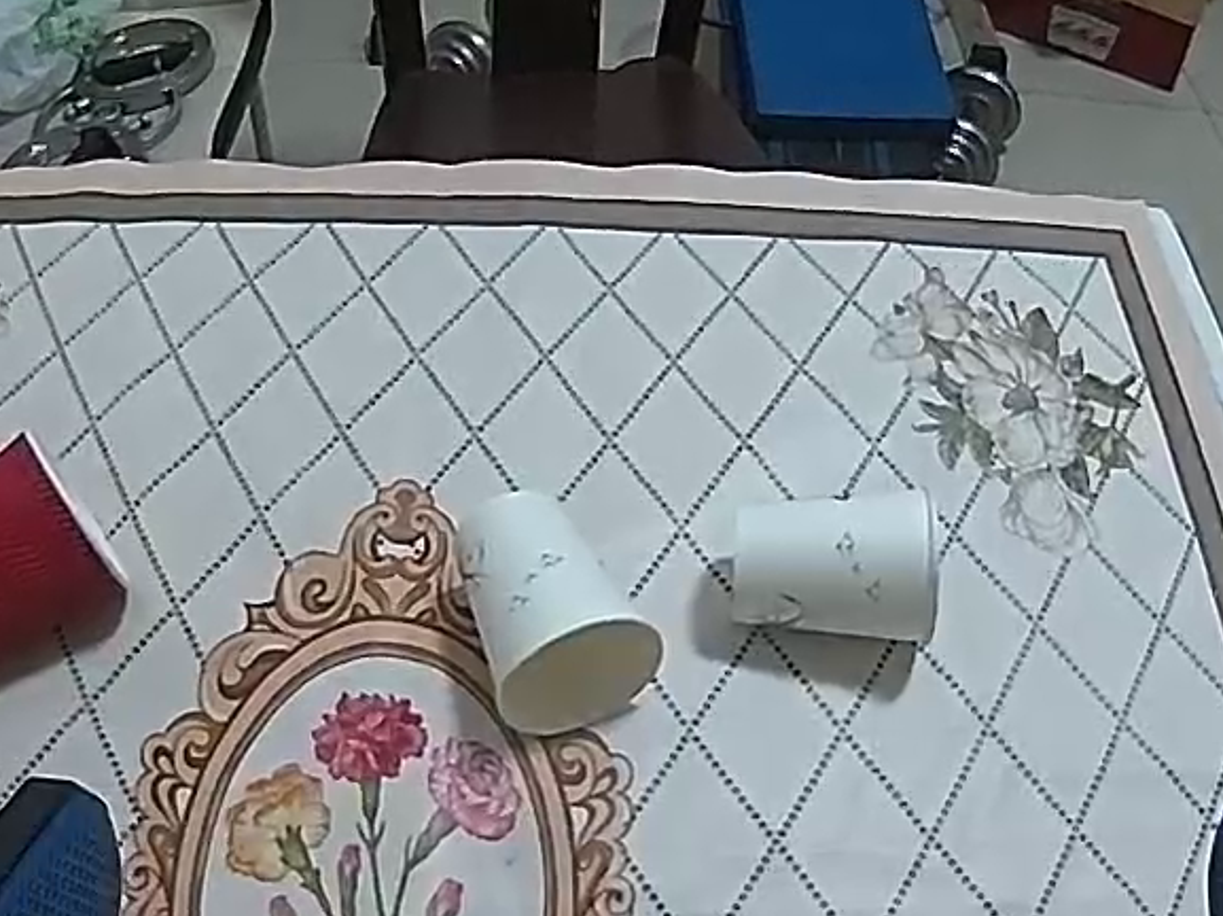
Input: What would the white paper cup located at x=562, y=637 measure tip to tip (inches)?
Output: It comes to about 4.2 in.
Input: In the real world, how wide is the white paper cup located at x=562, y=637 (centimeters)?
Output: Best guess: 6.0 cm.
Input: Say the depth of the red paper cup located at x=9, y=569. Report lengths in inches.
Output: Estimated at 20.6 in.
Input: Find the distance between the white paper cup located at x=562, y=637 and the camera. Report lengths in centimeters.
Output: Close to 52.3 cm.
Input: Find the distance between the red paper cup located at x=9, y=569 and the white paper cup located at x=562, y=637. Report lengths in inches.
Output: It's about 9.7 in.
